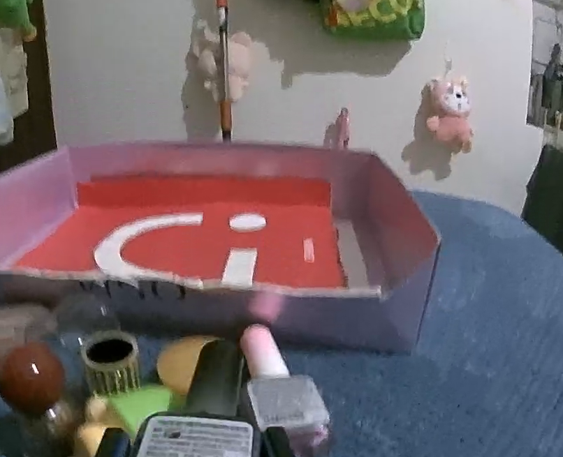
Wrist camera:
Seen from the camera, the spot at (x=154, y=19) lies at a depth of 1.3 meters.
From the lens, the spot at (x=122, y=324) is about 0.2 meters away.
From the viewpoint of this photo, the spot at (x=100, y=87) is 1.4 meters away.
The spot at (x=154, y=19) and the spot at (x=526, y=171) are 1.4 meters apart.
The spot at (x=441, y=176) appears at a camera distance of 1.5 meters.
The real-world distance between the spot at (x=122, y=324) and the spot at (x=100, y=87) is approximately 1.5 meters.
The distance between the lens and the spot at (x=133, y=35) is 1.4 meters.
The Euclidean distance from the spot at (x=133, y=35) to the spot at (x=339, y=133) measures 0.8 meters.
